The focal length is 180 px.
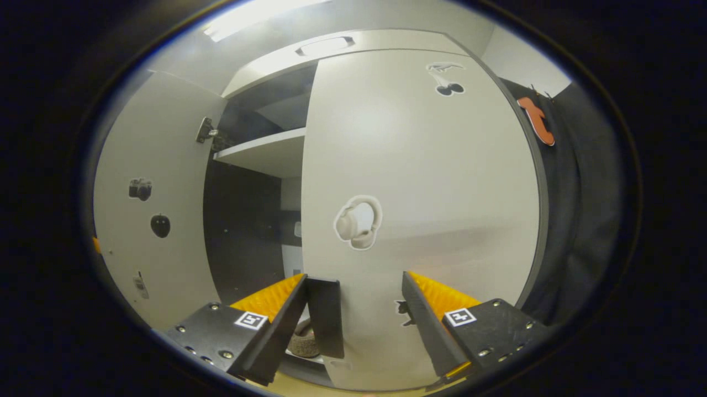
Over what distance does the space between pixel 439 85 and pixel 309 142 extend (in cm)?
16.9

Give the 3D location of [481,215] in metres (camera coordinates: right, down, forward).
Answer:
(0.116, 0.014, 0.131)

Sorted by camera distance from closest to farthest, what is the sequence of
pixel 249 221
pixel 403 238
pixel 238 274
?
pixel 403 238 → pixel 238 274 → pixel 249 221

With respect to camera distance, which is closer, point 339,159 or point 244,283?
point 339,159

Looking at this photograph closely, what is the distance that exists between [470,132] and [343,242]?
17.5 centimetres

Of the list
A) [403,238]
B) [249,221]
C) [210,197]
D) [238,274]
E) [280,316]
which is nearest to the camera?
[280,316]

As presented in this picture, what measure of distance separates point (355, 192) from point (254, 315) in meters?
0.13

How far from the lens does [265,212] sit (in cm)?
44.4

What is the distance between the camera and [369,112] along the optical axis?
0.16 metres

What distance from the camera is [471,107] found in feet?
0.45

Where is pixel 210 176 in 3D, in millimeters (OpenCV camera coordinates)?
(-280, -57, 259)

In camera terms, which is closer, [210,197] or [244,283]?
[210,197]

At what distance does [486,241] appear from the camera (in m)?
0.13

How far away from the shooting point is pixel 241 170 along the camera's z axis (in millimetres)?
352

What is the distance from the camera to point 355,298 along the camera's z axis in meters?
0.15

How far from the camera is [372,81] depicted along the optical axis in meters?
0.16

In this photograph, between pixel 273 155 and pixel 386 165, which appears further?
pixel 273 155

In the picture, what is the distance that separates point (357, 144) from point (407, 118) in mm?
59

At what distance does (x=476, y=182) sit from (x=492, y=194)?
22 millimetres

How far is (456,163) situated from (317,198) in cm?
13.4

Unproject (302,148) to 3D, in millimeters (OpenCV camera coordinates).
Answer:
(-84, -102, 271)

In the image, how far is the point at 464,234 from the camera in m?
0.13

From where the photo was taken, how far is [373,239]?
5.93 inches
